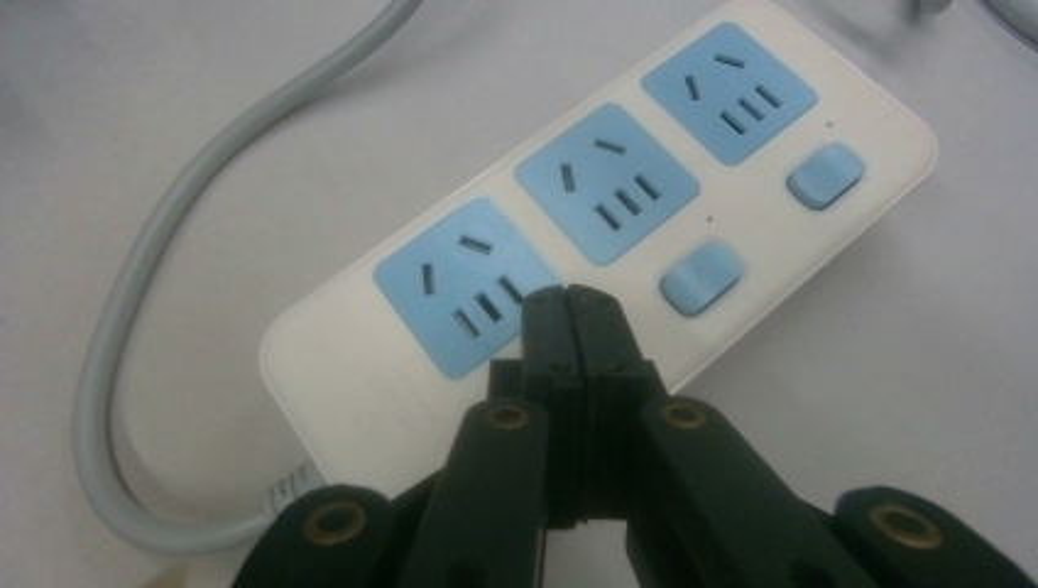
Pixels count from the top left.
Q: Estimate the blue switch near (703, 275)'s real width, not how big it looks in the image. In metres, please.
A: The blue switch near (703, 275) has a width of 0.011 metres.
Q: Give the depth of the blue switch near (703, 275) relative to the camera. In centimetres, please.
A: The camera is separated from the blue switch near (703, 275) by 12.0 centimetres.
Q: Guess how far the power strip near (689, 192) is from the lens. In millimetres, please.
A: Seen from the camera, the power strip near (689, 192) lies at a depth of 128 millimetres.
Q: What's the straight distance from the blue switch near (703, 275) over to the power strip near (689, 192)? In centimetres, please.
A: The actual distance between the blue switch near (703, 275) and the power strip near (689, 192) is close to 2.2 centimetres.
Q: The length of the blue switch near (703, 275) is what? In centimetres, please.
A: The object referred to as the blue switch near (703, 275) is roughly 1.9 centimetres long.
